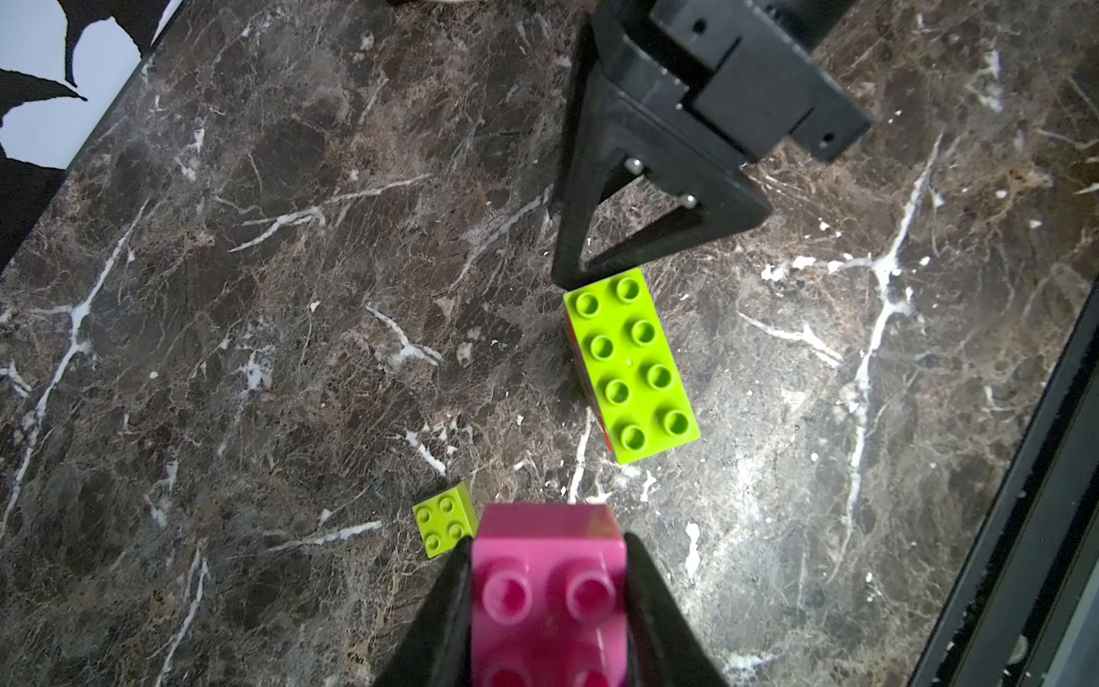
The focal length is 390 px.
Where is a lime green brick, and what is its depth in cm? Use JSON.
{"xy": [635, 385], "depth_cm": 14.5}
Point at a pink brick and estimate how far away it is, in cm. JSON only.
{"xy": [547, 549], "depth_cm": 7.9}
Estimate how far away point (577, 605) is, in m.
0.074
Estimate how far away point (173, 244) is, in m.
0.309
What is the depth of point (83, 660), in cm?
27.2
